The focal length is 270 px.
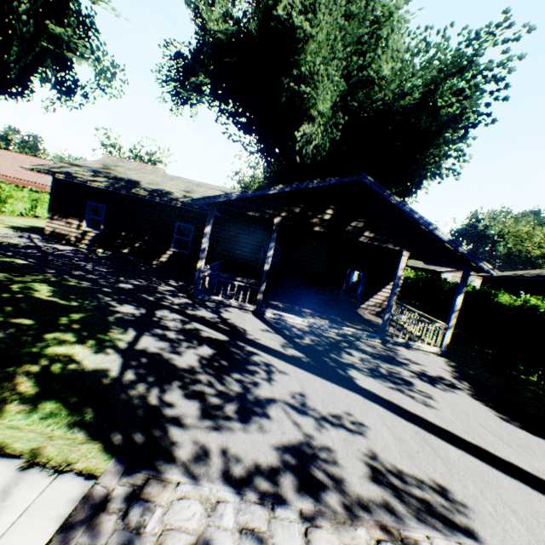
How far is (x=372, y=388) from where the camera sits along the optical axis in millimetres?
6422

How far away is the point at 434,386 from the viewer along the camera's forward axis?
746 cm

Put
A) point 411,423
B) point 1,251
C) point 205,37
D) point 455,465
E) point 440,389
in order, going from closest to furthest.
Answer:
point 455,465 → point 411,423 → point 440,389 → point 1,251 → point 205,37

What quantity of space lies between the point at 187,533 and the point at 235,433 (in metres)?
1.45

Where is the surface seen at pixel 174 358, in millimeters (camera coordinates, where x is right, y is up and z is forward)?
(-2035, -1786, 5688)

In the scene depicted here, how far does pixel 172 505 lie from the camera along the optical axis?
2.74 meters

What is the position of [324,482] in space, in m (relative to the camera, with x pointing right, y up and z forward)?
(0.65, -2.67, 3.46)

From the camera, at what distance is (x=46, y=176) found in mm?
46844

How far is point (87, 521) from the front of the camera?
236cm

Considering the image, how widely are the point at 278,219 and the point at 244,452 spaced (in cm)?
795

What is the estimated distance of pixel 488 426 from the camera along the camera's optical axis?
5930 mm

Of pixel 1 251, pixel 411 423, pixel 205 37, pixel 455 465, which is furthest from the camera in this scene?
pixel 205 37

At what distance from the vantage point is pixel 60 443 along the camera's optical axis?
3053 millimetres

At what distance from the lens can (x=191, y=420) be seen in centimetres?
400

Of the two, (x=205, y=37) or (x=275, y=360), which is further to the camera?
(x=205, y=37)

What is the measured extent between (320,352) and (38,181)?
57.9m

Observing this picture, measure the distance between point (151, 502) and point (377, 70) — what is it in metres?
24.7

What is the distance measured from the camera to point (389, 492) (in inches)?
139

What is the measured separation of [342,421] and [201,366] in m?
2.90

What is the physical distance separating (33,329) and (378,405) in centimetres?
724

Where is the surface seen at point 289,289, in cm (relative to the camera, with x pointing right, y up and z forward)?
(100, -95, 1557)

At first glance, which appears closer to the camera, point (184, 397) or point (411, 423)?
point (184, 397)

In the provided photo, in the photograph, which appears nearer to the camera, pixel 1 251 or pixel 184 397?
pixel 184 397
